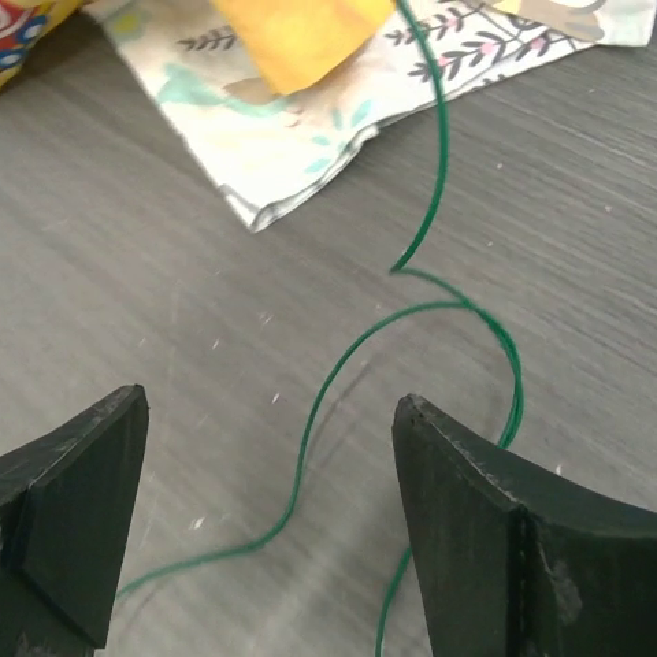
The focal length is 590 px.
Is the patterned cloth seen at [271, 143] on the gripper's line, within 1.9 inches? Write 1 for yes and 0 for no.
1

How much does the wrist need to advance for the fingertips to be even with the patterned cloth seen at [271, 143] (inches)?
6.0 inches from the fingertips.

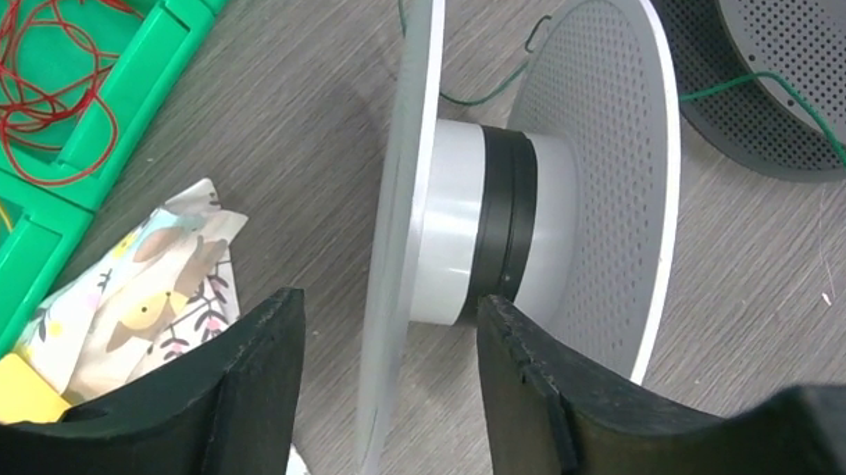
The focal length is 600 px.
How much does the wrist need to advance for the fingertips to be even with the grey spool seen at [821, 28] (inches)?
7.7 inches from the fingertips.

